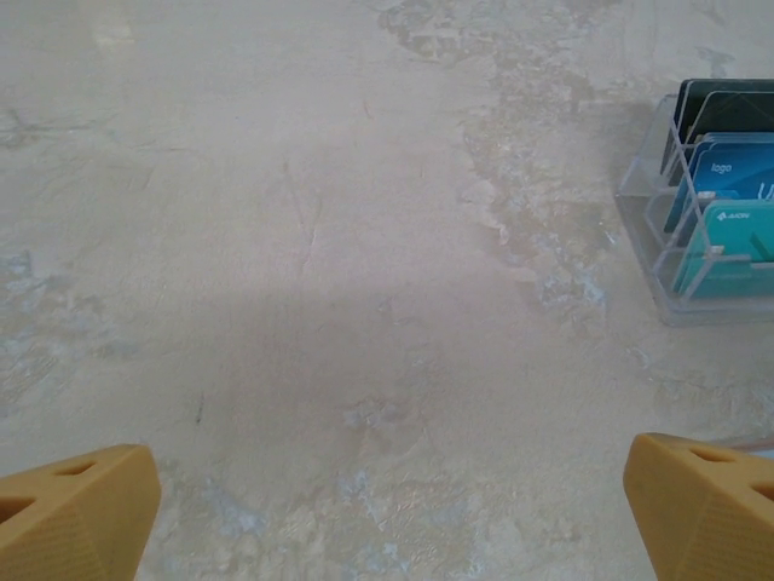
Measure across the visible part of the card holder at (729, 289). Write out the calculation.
Physical size ~ 13.0 cm
Opposite edges: (652, 120), (732, 322)
Size in the image = sqrt((732 - 652)**2 + (322 - 120)**2) = 217 px
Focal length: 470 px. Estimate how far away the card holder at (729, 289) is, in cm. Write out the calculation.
Depth = focal length * physical size / size in the image = 470 * 13.0 / 217 = 28.2 cm
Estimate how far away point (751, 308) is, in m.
0.28
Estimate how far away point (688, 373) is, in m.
0.26
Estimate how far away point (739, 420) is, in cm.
24.9
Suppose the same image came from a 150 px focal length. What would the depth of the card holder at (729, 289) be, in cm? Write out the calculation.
Depth = focal length * physical size / size in the image = 150 * 13.0 / 217 = 9.0 cm
